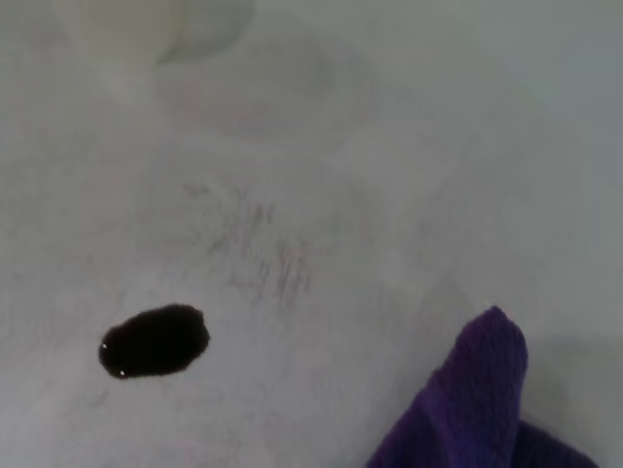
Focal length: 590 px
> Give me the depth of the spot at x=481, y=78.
30.2 cm.
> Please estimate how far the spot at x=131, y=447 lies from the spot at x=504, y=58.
25.4 cm.
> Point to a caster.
Not in the image.
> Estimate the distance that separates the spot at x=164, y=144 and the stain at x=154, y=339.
9.0 cm.
